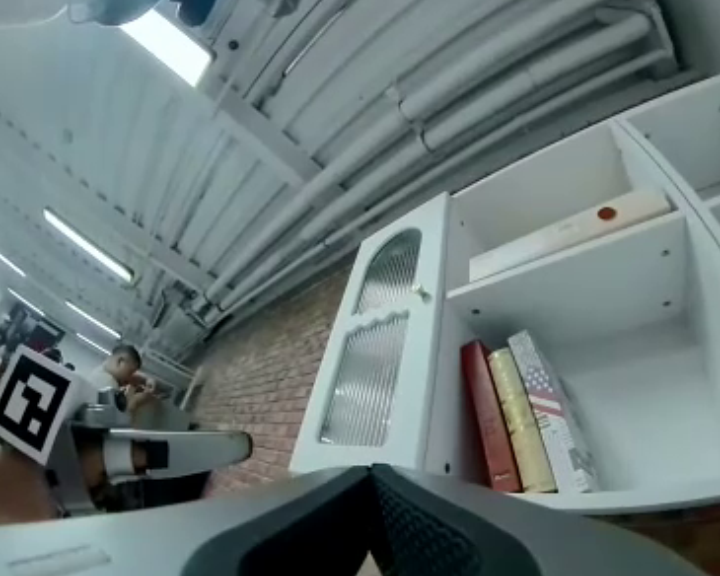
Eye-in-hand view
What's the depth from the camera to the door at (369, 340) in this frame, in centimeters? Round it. 59cm
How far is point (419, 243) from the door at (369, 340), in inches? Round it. 10in
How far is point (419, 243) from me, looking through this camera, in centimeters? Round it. 67cm
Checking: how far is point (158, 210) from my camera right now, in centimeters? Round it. 249cm
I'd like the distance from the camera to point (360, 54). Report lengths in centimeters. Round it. 132cm
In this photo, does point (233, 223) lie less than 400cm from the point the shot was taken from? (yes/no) Yes
